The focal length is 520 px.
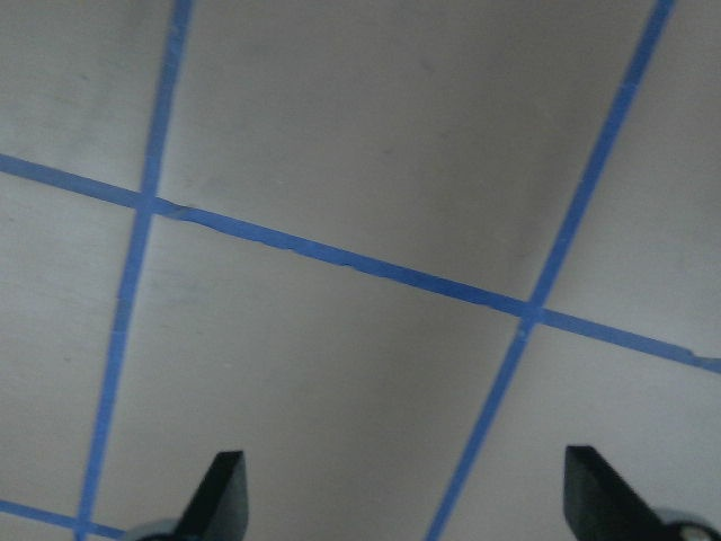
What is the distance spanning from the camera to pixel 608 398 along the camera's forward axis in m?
0.34

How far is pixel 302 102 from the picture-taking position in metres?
0.28

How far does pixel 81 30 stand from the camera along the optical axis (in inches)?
10.76

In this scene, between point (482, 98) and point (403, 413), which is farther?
point (403, 413)

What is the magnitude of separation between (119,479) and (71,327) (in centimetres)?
11.3

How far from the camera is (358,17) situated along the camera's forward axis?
0.889 feet

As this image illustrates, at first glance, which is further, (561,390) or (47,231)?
(561,390)

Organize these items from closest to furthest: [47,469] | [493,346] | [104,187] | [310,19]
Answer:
[310,19], [104,187], [493,346], [47,469]

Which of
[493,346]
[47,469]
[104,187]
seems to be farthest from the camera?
[47,469]

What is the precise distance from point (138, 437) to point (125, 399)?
0.03 metres

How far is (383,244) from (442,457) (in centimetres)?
15.2

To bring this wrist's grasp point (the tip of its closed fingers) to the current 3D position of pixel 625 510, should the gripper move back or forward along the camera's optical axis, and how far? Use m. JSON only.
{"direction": "back", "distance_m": 0.049}

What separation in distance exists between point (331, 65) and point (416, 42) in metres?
0.05

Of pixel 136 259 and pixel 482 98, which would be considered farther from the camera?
pixel 136 259

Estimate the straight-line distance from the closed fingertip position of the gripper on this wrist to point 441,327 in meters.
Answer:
0.17

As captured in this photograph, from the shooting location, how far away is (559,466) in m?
0.35

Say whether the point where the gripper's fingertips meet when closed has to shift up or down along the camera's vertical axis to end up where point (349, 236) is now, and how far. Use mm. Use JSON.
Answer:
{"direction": "up", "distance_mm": 78}

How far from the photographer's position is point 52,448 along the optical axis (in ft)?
1.15

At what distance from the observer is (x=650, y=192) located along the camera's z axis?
297mm

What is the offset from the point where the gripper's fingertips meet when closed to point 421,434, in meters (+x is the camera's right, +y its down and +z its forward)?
(0.027, 0.050, 0.184)

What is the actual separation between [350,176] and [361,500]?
0.726ft

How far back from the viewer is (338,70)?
27.9cm

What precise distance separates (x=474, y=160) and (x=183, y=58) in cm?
16.6

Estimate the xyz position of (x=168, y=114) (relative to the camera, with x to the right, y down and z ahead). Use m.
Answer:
(-0.106, -0.085, 0.286)

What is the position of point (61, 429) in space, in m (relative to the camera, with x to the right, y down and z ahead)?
(-0.199, 0.105, 0.345)

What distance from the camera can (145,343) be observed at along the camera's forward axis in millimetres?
326

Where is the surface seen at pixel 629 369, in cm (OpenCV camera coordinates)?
(16.8, 6.2, 32.9)
